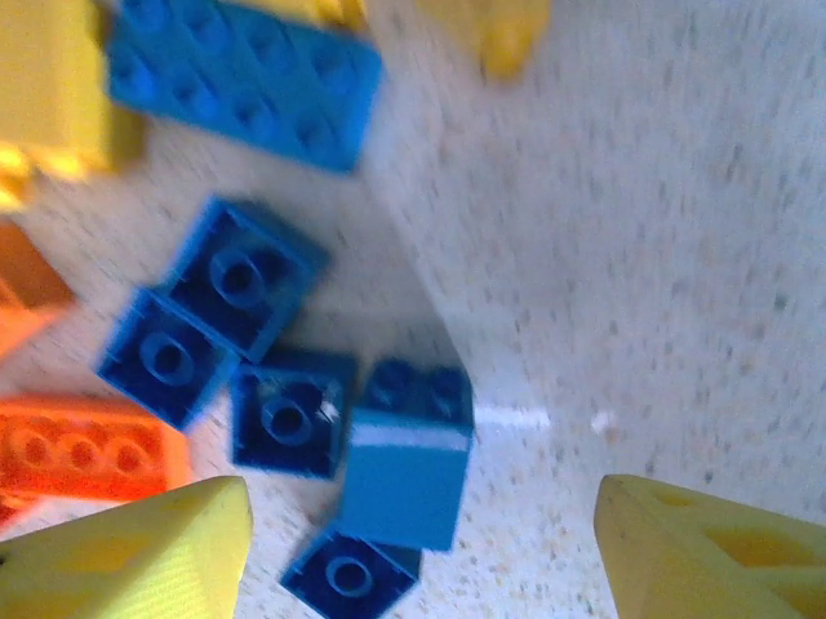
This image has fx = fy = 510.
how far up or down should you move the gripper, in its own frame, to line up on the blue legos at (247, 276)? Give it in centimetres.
2.1 cm up
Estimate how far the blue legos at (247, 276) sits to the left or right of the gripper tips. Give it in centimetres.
4.7 cm to the left
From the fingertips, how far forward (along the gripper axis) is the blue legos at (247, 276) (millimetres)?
59 mm
